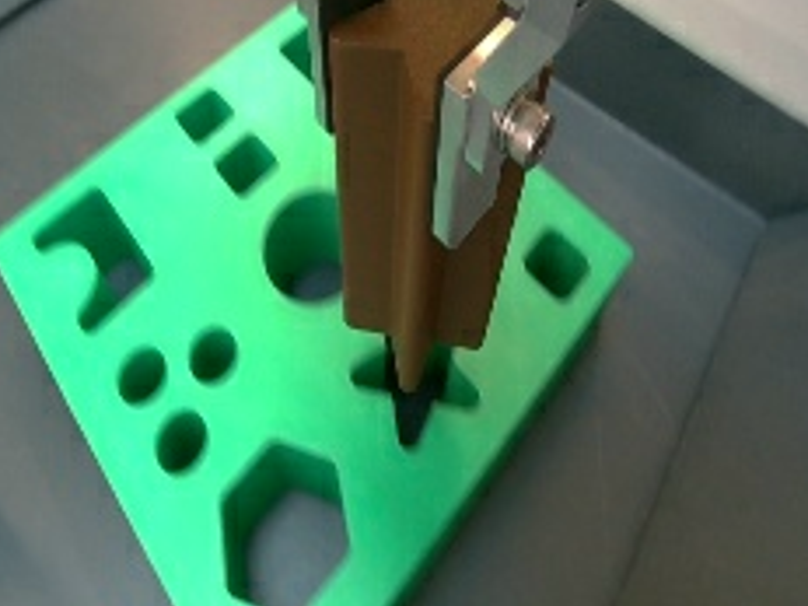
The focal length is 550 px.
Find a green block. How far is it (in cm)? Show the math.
Location: (159, 285)
Opposite edges: (48, 196), (467, 500)
Size in the image = √((467 − 48)² + (500 − 196)²) = 518 px
Physical size ≈ 24.1 cm
Depth = focal length × physical size / size in the image = 550 × 24.1 / 518 = 25.6 cm
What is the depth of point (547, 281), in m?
0.298
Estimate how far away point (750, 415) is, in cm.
25.6
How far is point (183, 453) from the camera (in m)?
0.251
